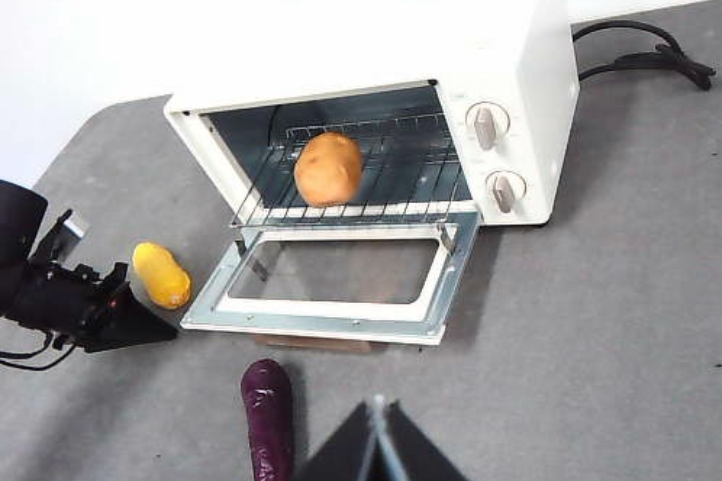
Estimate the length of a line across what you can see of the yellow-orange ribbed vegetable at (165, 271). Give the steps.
True size ≈ 5.0 cm
Edge pixels: (143, 289), (177, 262)
Size in the image = √((177 - 143)² + (289 - 262)²) = 43 px
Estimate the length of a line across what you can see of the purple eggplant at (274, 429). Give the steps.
True size ≈ 4.3 cm
Edge pixels: (249, 433), (295, 427)
Size in the image = √((295 - 249)² + (433 - 427)²) = 46 px
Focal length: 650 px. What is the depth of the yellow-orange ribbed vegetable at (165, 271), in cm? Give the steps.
Distance = focal length × true size / size in the image = 650 × 5.0 / 43 = 75.6 cm
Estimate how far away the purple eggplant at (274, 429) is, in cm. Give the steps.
Distance = focal length × true size / size in the image = 650 × 4.3 / 46 = 60.8 cm
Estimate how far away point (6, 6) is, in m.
1.02
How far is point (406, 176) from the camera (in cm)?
68.2
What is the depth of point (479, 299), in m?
0.63
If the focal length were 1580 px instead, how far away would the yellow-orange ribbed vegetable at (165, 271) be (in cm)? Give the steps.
Distance = focal length × true size / size in the image = 1580 × 5.0 / 43 = 183.7 cm
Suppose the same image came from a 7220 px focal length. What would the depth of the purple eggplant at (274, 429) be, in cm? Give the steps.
Distance = focal length × true size / size in the image = 7220 × 4.3 / 46 = 674.9 cm
